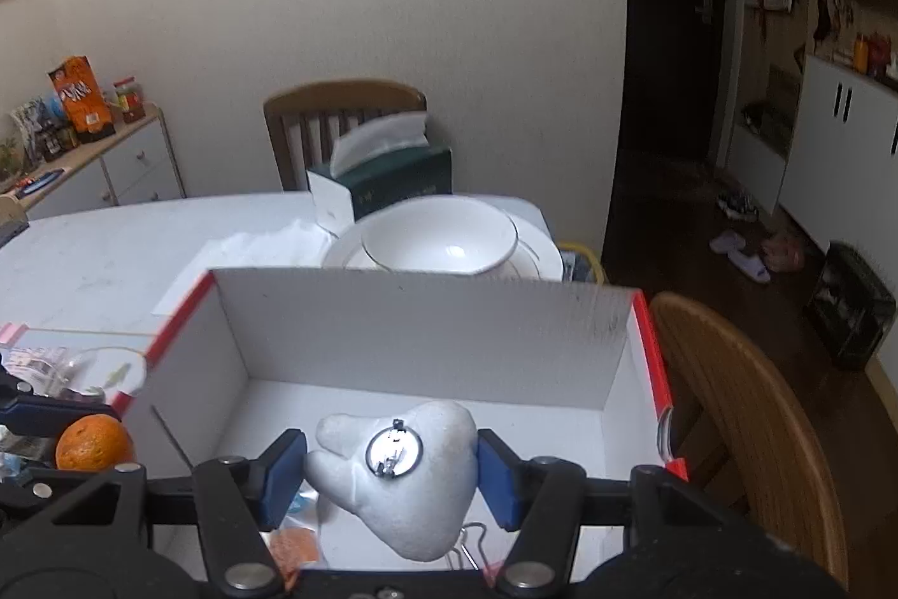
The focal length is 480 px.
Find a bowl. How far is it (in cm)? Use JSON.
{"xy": [435, 233], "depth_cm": 37.9}
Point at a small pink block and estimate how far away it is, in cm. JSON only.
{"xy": [11, 331], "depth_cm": 45.5}
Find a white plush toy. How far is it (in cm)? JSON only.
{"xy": [410, 487], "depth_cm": 12.7}
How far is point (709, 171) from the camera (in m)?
2.276
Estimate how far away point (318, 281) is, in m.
0.293
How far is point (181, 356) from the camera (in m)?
0.275
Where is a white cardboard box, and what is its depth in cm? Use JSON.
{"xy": [555, 366], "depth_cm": 29.5}
